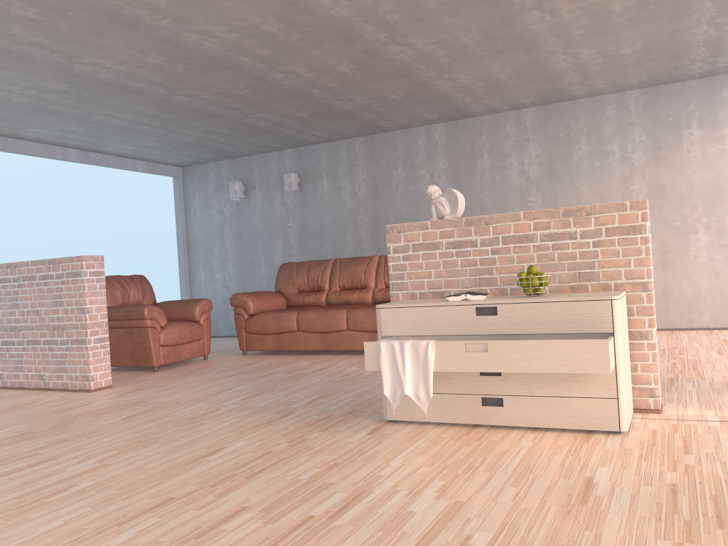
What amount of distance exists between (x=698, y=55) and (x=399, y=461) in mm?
4762

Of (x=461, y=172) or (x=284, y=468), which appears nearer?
(x=284, y=468)

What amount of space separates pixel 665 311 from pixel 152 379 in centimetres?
497

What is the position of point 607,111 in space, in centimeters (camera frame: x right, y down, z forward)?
(254, -168, 656)

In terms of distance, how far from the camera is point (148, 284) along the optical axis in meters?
6.68

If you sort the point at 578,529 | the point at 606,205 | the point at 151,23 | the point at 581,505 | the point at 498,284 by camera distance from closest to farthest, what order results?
the point at 578,529 < the point at 581,505 < the point at 606,205 < the point at 498,284 < the point at 151,23

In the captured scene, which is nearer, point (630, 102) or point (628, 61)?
point (628, 61)

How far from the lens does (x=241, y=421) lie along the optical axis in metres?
3.53

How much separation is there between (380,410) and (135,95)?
3.72 metres

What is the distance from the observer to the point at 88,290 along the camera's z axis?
4884mm

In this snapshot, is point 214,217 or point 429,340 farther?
point 214,217

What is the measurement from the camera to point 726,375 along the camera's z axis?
392cm

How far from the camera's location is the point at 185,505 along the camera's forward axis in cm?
225

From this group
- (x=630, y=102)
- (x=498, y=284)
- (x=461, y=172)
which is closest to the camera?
(x=498, y=284)

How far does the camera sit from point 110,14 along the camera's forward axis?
3879 mm

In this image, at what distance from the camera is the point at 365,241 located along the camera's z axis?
7.85 meters

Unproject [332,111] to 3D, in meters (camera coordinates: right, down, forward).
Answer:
(-0.33, -1.67, 6.52)

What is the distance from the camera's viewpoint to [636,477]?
2.23 meters

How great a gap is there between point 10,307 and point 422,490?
439cm

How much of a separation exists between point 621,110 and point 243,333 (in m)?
4.54

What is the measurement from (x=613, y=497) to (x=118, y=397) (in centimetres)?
358

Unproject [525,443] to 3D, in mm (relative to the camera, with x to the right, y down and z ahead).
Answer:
(702, 740, 2738)

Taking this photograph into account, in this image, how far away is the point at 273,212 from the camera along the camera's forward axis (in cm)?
844
